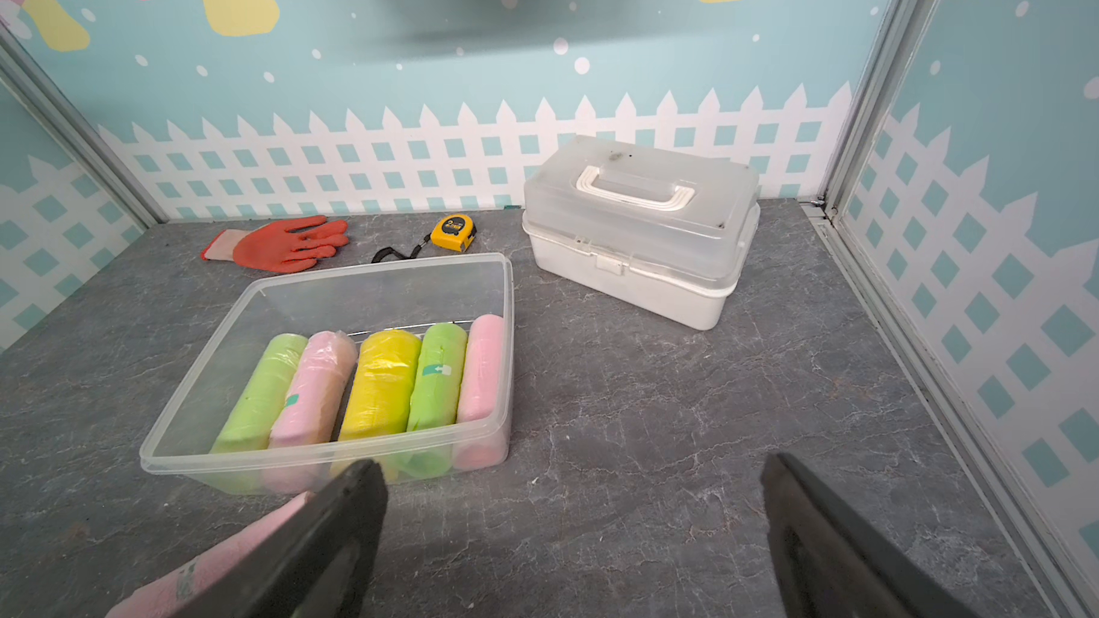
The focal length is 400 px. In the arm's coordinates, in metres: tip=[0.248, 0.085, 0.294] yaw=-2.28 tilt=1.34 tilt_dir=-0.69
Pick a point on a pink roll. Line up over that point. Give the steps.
Pink roll: pixel (174, 583)
Spot straight below the gripper: below the image
Gap right in the image ≈ -0.309 m
Gap up in the image ≈ 0.041 m
Image right, in the arm's axes = (cos(yaw), sin(yaw)) = (cos(-2.28), sin(-2.28)) = (-0.651, -0.759)
Image up, in the arm's axes = (-sin(yaw), cos(yaw)) = (0.759, -0.651)
Move = gap right × image right + gap up × image up = -0.309 × (-0.651, -0.759) + 0.041 × (0.759, -0.651) = (0.232, 0.208) m
Target = tip + move = (0.248, 0.085) + (0.232, 0.208) = (0.480, 0.293) m
Length of the move = √(0.232² + 0.208²) = 0.312 m
Lined up before the move (within 0.02 m)? 0.312 ≥ 0.02, so no
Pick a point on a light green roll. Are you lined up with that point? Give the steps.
Light green roll: pixel (255, 413)
Spot straight below the gripper: below the image
Gap right in the image ≈ -0.322 m
Gap up in the image ≈ 0.165 m
Image right, in the arm's axes = (cos(yaw), sin(yaw)) = (cos(-2.28), sin(-2.28)) = (-0.651, -0.759)
Image up, in the arm's axes = (-sin(yaw), cos(yaw)) = (0.759, -0.651)
Move = gap right × image right + gap up × image up = -0.322 × (-0.651, -0.759) + 0.165 × (0.759, -0.651) = (0.335, 0.137) m
Target = tip + move = (0.248, 0.085) + (0.335, 0.137) = (0.583, 0.222) m
Length of the move = √(0.335² + 0.137²) = 0.362 m
Lined up (within 0.02 m)? 0.362 ≥ 0.02, so no
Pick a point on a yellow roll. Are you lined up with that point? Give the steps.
Yellow roll: pixel (375, 413)
Spot straight below the gripper: below the image
Gap right in the image ≈ -0.202 m
Gap up in the image ≈ 0.162 m
Image right, in the arm's axes = (cos(yaw), sin(yaw)) = (cos(-2.28), sin(-2.28)) = (-0.651, -0.759)
Image up, in the arm's axes = (-sin(yaw), cos(yaw)) = (0.759, -0.651)
Move = gap right × image right + gap up × image up = -0.202 × (-0.651, -0.759) + 0.162 × (0.759, -0.651) = (0.254, 0.048) m
Target = tip + move = (0.248, 0.085) + (0.254, 0.048) = (0.502, 0.133) m
Length of the move = √(0.254² + 0.048²) = 0.258 m
Lined up (within 0.02 m)? 0.258 ≥ 0.02, so no
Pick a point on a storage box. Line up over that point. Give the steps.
Storage box: pixel (640, 222)
Spot straight below the gripper: below the image
Gap right in the image ≈ 0.060 m
Gap up in the image ≈ 0.318 m
Image right, in the arm's axes = (cos(yaw), sin(yaw)) = (cos(-2.28), sin(-2.28)) = (-0.651, -0.759)
Image up, in the arm's axes = (-sin(yaw), cos(yaw)) = (0.759, -0.651)
Move = gap right × image right + gap up × image up = 0.060 × (-0.651, -0.759) + 0.318 × (0.759, -0.651) = (0.202, -0.253) m
Target = tip + move = (0.248, 0.085) + (0.202, -0.253) = (0.450, -0.168) m
Length of the move = √(0.202² + (-0.253)²) = 0.324 m
Lined up before the move (within 0.02 m)? 0.324 ≥ 0.02, so no
